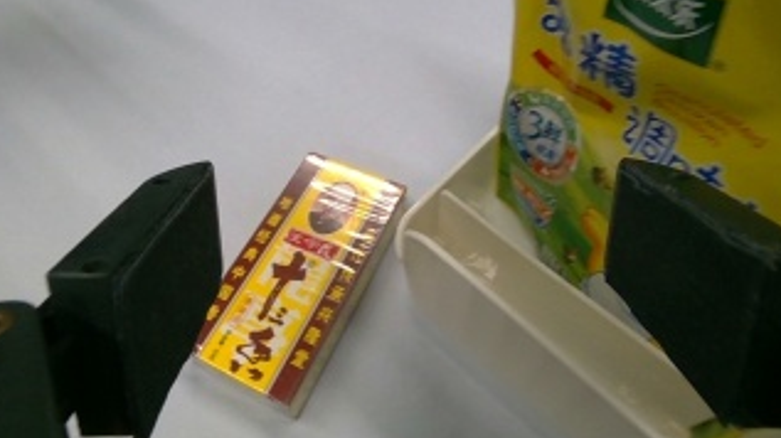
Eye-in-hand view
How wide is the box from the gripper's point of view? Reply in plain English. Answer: About 6.0 cm across.
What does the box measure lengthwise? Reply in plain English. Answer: I make the box about 11.6 cm.
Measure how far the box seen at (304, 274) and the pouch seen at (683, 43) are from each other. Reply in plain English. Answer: Somewhere around 18.5 cm.
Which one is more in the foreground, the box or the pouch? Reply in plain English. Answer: The pouch is closer to the camera.
